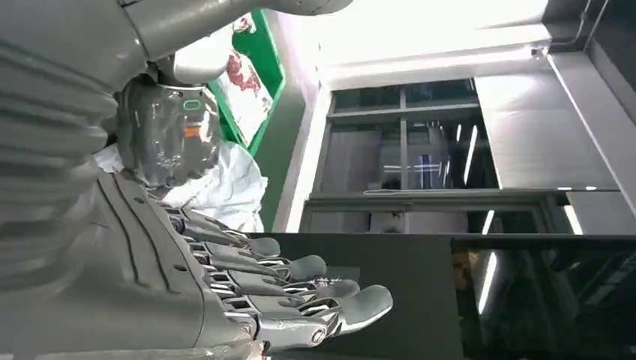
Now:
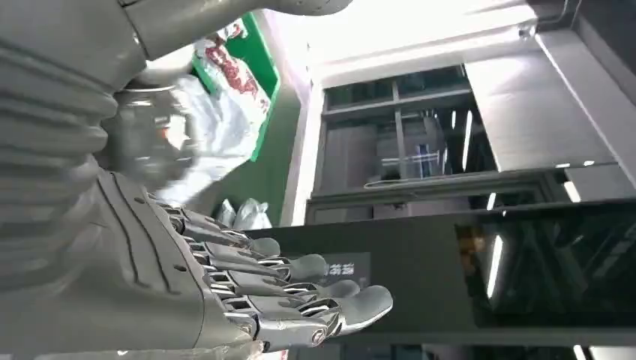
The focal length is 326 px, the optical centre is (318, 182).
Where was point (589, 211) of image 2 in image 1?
[589, 244]
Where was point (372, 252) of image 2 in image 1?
[361, 267]
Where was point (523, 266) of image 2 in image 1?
[519, 297]
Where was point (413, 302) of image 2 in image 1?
[400, 325]
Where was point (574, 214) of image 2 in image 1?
[577, 246]
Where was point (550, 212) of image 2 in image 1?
[552, 242]
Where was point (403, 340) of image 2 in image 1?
out of view
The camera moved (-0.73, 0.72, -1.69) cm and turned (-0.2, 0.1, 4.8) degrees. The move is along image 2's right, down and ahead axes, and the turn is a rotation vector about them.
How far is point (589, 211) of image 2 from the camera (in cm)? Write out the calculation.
In image 1: (589, 244)
Lens distortion: small
Corrected for the turn = (589, 244) rotated by (0.2, -0.1, -4.8) degrees = (592, 220)
Disparity in y = 220 - 211 = 9 px, too small to triangulate
Depth by eye: about 34.4 cm
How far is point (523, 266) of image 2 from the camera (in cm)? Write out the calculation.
In image 1: (519, 297)
Lens distortion: small
Corrected for the turn = (519, 297) rotated by (0.2, -0.1, -4.8) degrees = (527, 278)
Disparity in y = 278 - 266 = 12 px
Pixels from centre = 278 - 182 = 96 px
Depth = (focal length * move down - pixels from centre * move ahead) / disparity = (326 * 0.72 - 96 * (-1.69)) / 12 = (234.72 - (-162.24)) / 12 = 396.96 / 12 = 33.1 cm
